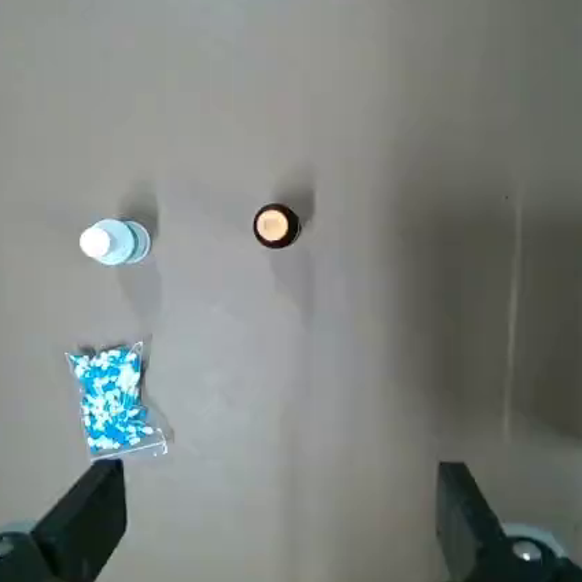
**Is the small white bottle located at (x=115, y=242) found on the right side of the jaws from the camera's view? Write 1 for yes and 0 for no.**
0

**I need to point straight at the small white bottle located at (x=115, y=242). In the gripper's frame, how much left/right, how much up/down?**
Left: 191 mm, then up: 58 mm.

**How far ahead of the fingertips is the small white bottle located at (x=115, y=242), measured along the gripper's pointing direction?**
373 mm.

